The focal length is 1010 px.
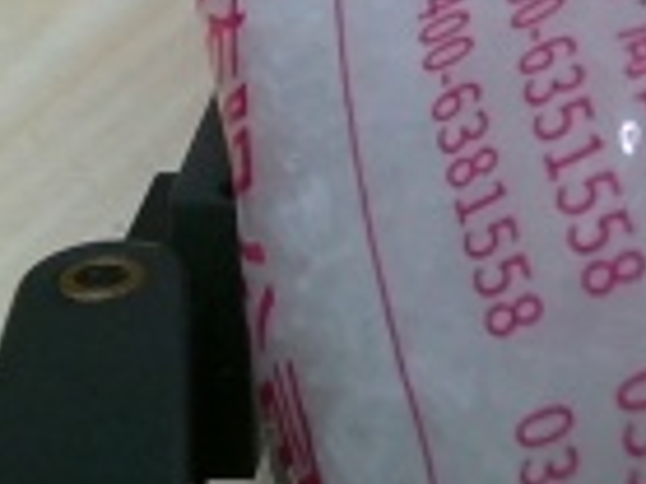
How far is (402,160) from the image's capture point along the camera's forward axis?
0.077 metres

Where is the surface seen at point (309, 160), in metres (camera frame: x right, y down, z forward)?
(-0.001, -0.007, 0.083)

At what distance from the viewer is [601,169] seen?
67mm

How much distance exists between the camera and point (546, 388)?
0.066 m

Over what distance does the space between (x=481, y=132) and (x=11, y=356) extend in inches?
1.42

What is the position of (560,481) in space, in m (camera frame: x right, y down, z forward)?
(0.015, 0.015, 0.064)

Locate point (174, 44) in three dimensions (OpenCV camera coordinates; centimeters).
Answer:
(-2.1, -2.8, 14.2)

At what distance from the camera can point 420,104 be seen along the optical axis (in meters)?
0.077

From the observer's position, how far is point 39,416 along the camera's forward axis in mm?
66

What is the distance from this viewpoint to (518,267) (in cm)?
6.9

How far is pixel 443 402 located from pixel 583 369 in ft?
0.034

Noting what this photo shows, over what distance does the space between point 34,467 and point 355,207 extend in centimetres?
3.0

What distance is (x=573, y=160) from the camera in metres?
0.068

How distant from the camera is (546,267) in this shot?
68 mm

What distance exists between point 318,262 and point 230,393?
1.5cm

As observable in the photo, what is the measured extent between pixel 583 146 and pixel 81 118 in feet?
0.286

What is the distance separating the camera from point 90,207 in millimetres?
134

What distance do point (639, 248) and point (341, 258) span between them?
0.024m
